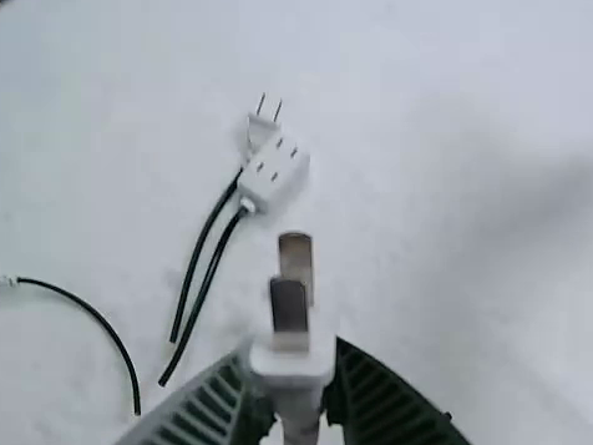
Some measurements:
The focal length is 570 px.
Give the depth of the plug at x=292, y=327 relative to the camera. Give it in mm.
107
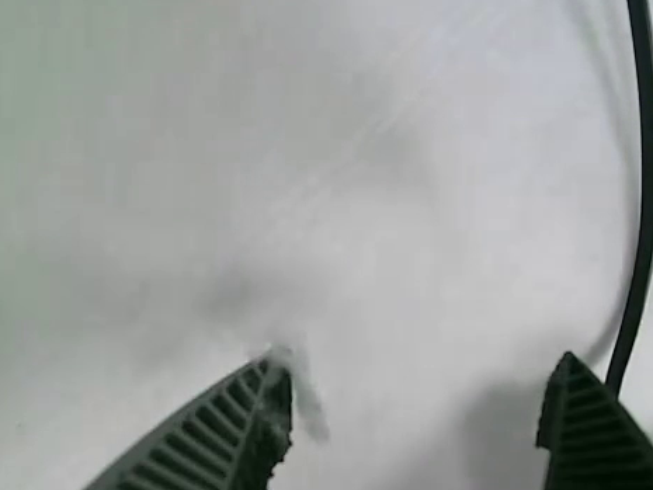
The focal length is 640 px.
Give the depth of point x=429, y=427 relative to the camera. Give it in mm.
162
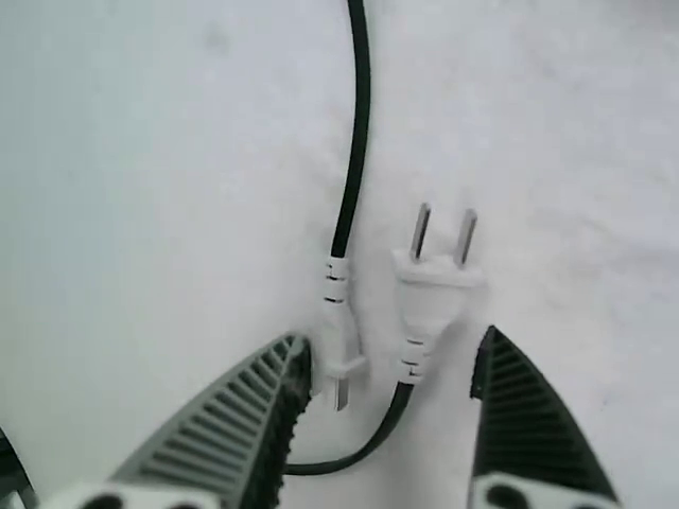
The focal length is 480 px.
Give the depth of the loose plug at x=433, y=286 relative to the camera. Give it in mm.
129
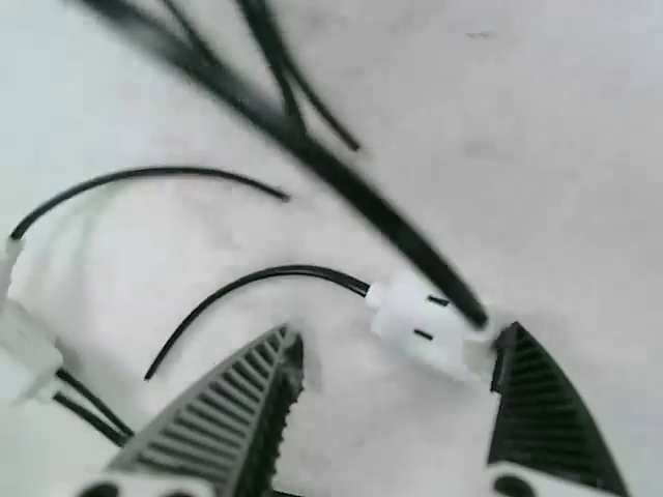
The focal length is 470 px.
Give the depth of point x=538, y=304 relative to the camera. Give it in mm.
164
